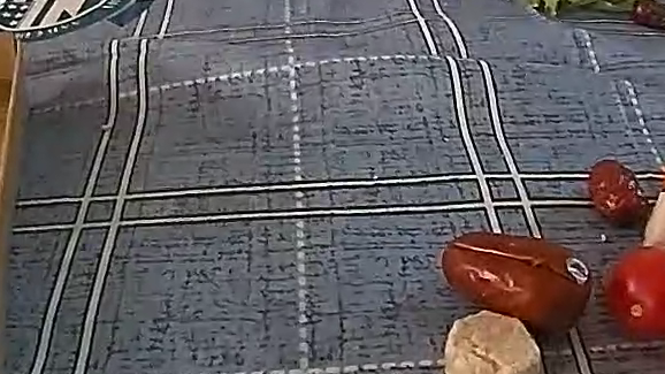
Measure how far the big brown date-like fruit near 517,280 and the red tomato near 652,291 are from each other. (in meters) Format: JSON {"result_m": 0.044}
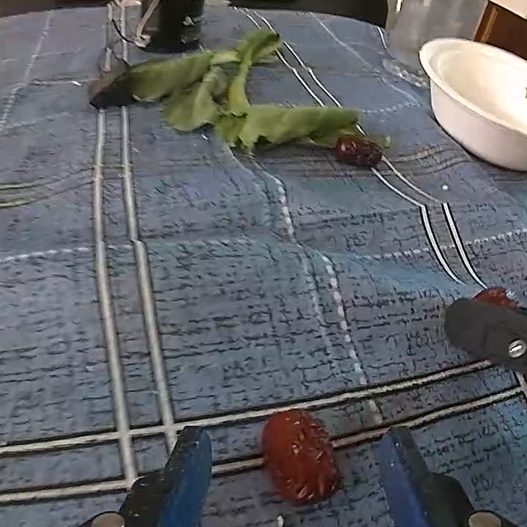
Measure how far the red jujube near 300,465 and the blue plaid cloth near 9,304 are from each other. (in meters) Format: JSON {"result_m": 0.114}
